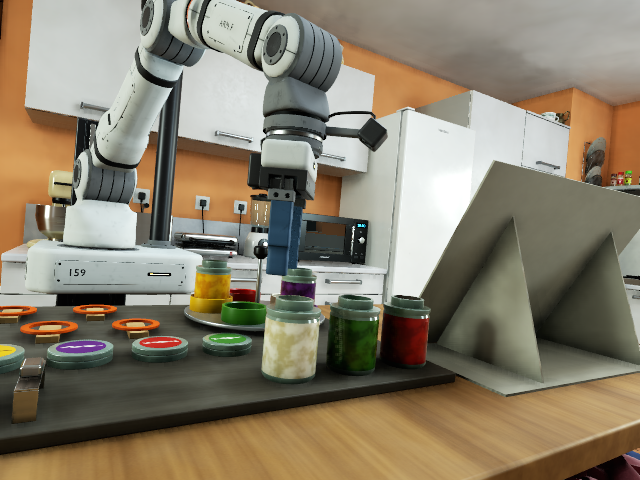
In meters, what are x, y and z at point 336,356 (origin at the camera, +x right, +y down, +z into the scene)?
(0.018, 0.126, 0.435)

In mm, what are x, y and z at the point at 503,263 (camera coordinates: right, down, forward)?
(249, 32, 546)

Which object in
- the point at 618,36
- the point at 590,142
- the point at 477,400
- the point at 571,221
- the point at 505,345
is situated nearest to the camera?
the point at 477,400

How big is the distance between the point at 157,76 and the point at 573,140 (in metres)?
3.63

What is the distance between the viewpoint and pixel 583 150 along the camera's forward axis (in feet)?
11.33

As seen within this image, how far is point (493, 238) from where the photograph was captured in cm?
55.4

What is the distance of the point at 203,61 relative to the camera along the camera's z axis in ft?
6.79

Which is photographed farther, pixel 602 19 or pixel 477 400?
pixel 602 19

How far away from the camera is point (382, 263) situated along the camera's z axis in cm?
245.6

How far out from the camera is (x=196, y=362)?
0.43 metres

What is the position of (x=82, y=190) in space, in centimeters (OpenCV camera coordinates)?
(-51.0, -10.6, 86.5)

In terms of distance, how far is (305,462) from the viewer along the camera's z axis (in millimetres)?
280

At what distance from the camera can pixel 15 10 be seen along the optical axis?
1943 millimetres

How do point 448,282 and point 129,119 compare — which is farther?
point 129,119

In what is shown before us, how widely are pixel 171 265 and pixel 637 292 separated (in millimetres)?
3297

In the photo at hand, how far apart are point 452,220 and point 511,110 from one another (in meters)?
1.05

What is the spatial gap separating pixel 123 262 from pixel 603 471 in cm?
91.5

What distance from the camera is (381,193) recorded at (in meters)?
2.51

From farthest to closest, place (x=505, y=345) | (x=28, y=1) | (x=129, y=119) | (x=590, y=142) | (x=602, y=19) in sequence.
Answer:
1. (x=590, y=142)
2. (x=602, y=19)
3. (x=28, y=1)
4. (x=129, y=119)
5. (x=505, y=345)

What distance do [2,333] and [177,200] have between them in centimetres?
197.5

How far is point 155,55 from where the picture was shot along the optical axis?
69.5cm

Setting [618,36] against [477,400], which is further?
[618,36]

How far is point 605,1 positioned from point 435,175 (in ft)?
4.17
